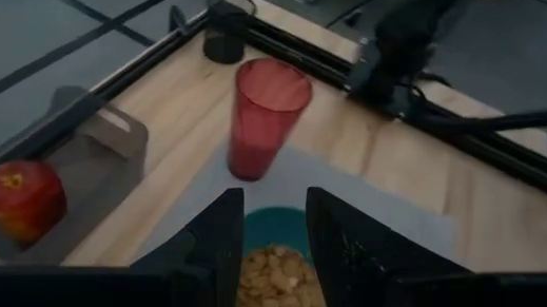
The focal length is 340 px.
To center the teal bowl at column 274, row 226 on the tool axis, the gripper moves 1.7 centimetres right and 16.7 centimetres down.
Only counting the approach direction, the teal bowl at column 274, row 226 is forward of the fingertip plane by 24.5 centimetres.
